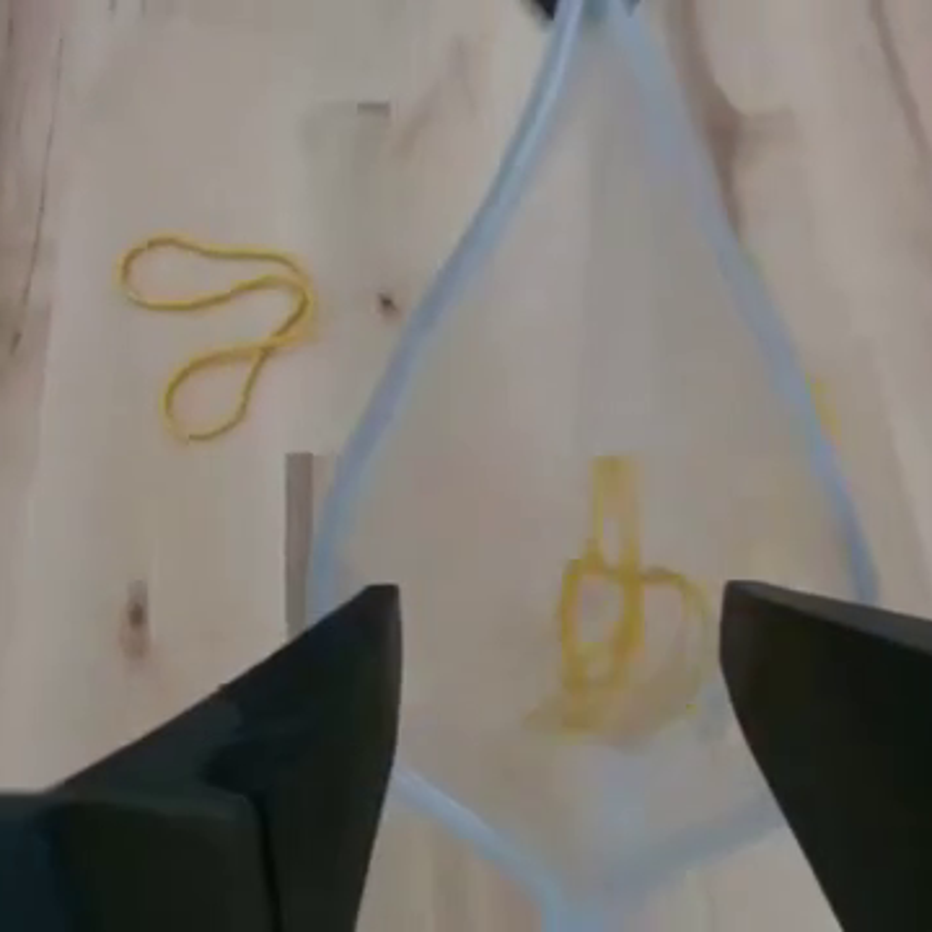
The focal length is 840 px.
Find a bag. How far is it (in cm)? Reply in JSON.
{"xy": [586, 469], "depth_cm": 29.7}
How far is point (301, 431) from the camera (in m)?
0.302
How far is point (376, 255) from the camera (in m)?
0.327
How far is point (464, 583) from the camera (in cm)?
28.3
